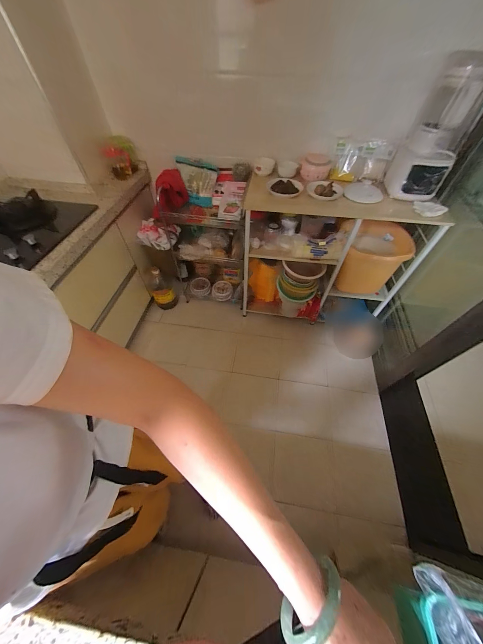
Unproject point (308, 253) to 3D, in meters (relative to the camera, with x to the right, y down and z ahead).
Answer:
(0.347, -0.355, 1.161)

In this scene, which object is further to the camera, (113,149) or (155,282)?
(155,282)

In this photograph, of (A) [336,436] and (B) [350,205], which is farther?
(A) [336,436]

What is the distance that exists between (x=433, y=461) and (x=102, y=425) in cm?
146.9

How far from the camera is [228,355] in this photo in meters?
1.470

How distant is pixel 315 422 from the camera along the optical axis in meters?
1.226

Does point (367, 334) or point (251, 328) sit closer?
point (367, 334)

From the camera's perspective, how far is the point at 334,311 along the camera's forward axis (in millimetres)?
1478

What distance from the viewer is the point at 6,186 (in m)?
1.135

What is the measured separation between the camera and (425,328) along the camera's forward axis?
1286 millimetres

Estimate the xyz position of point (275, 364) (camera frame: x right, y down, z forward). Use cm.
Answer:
(21.8, 27.6, 143.6)

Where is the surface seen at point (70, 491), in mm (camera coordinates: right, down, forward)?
(-206, 205, 270)

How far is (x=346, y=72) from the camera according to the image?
94.4cm

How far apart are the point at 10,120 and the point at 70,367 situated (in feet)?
4.631

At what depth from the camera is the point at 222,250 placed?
1.426 metres

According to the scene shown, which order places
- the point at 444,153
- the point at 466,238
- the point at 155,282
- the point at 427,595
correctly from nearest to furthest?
the point at 427,595 < the point at 444,153 < the point at 466,238 < the point at 155,282

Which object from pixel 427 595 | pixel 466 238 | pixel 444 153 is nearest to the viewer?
pixel 427 595

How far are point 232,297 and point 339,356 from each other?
0.832 metres

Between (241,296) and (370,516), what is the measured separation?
135.5 cm

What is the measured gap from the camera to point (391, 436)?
1217mm

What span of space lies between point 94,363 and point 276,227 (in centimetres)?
114.0

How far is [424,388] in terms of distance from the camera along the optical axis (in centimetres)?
115.1

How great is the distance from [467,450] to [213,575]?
1205 mm
